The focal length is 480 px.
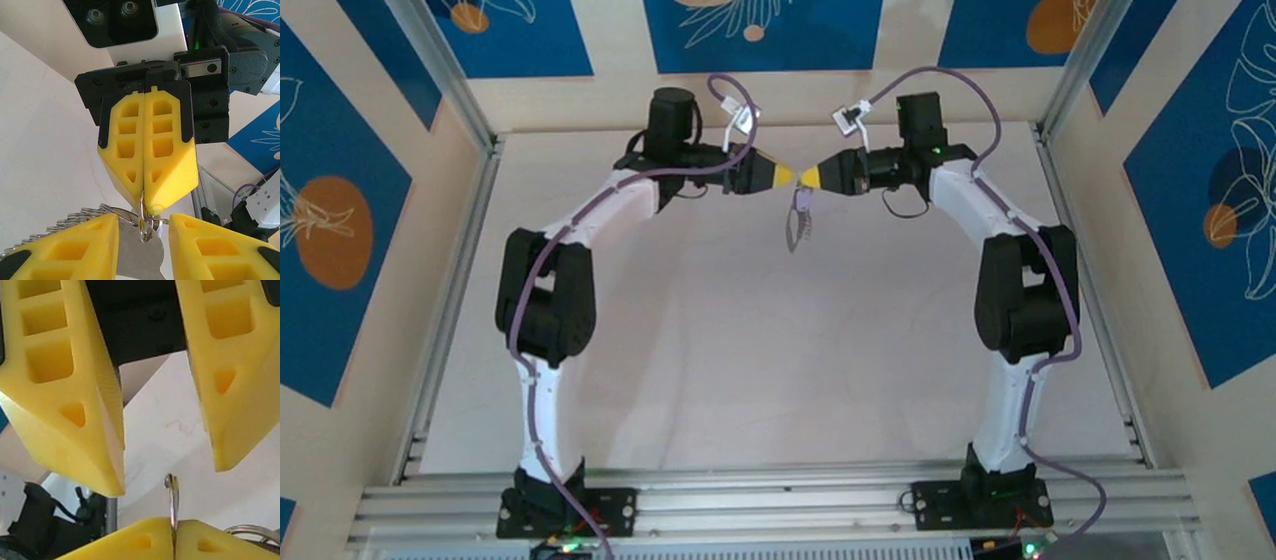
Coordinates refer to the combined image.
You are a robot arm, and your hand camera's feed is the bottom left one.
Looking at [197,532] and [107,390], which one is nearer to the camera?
[197,532]

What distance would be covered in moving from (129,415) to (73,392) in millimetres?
685

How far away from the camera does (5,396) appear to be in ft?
0.353

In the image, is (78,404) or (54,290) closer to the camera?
(78,404)

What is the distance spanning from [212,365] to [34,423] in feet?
0.133

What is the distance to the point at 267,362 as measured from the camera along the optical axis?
100 mm

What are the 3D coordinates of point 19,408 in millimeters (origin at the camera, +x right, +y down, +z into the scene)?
(-26, -3, 107)

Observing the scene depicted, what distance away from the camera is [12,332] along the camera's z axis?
11.4cm

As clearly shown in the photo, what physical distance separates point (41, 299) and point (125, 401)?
0.774 metres

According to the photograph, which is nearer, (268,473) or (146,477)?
(268,473)

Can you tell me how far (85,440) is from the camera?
101 mm

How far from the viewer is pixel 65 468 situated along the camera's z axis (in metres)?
0.112

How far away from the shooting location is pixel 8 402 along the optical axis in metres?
0.108

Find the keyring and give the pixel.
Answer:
(171, 499)

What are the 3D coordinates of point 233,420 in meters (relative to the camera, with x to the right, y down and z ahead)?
(0.019, 0.000, 0.097)

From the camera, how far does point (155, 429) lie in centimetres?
68.7

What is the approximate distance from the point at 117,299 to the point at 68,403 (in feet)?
0.216

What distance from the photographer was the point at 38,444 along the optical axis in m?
0.113
